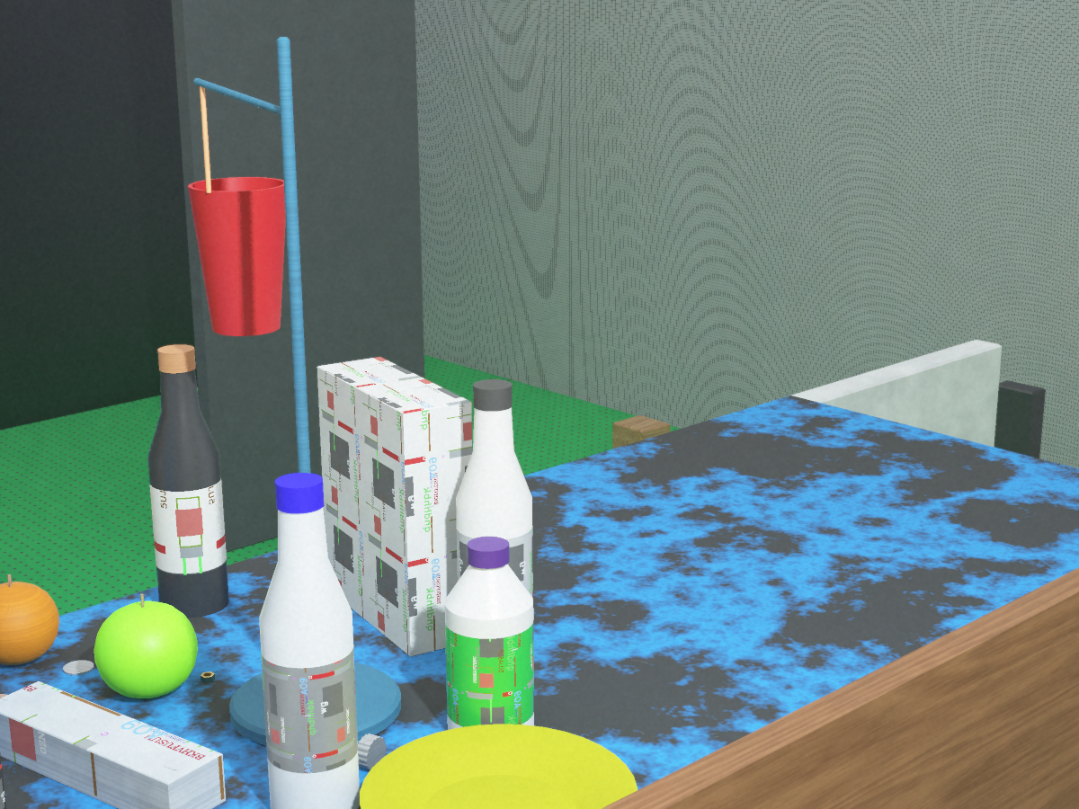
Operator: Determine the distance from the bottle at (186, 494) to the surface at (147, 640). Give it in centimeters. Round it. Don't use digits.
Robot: Eighteen centimetres.
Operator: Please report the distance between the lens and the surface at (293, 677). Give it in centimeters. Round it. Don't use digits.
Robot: One hundred two centimetres.
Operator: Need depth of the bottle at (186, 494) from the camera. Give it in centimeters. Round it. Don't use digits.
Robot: One hundred thirty-four centimetres.
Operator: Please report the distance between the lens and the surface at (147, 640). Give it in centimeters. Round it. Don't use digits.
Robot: One hundred nineteen centimetres.
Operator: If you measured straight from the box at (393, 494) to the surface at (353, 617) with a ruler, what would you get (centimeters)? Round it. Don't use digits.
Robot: Fifteen centimetres.
